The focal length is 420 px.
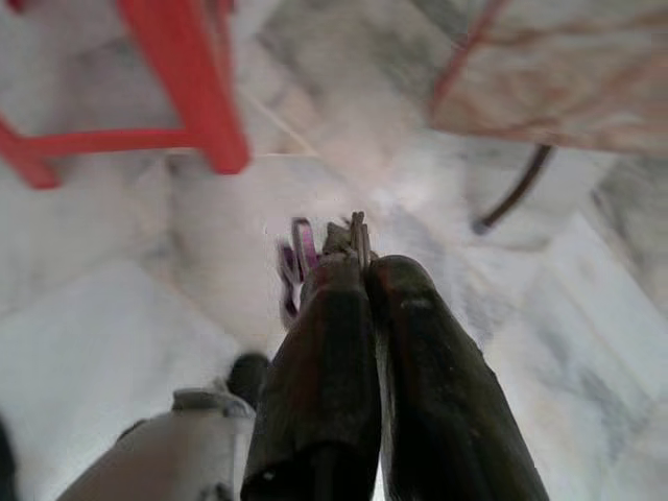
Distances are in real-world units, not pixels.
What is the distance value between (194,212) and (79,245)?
0.573 ft

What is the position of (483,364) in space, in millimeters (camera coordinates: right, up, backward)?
(23, -18, -64)

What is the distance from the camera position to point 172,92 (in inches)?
18.19

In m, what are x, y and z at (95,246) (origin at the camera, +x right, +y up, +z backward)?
(-0.360, -0.003, -0.635)

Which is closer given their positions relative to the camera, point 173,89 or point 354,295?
point 354,295

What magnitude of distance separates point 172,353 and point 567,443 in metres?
0.66

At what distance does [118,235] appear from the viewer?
0.64 meters

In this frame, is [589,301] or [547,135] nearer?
[547,135]

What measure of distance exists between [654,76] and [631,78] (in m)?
0.02

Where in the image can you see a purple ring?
(297, 257)

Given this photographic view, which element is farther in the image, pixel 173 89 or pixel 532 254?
pixel 532 254

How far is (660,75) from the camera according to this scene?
357 millimetres

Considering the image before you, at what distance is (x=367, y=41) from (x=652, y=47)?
0.55 m

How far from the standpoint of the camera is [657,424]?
728mm

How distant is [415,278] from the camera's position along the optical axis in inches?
3.12

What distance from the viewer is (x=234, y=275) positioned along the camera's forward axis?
658mm

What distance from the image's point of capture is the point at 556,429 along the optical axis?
2.298 feet

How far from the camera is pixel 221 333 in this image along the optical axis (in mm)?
641
